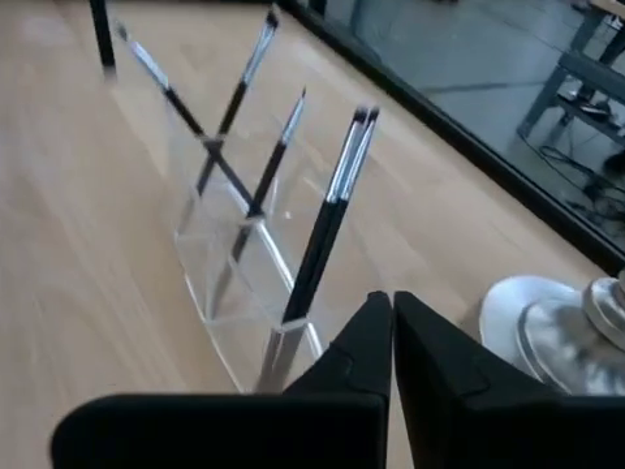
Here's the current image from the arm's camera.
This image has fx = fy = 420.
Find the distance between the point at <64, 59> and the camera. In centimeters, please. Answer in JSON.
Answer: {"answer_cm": 40.7}
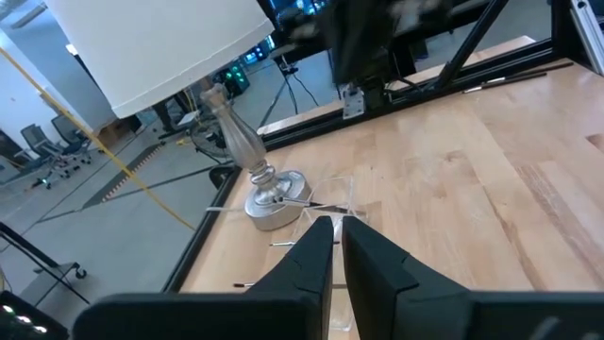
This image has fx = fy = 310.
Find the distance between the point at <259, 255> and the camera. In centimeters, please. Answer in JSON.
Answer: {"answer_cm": 50.4}
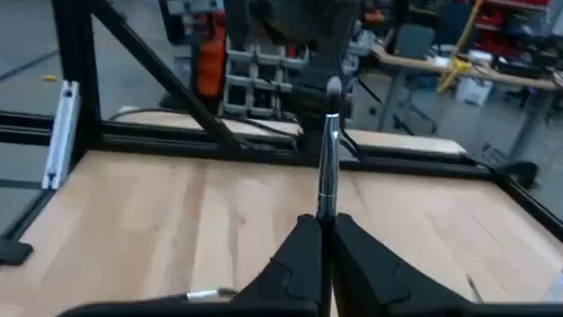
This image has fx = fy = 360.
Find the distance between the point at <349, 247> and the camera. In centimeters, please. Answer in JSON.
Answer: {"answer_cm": 8.0}
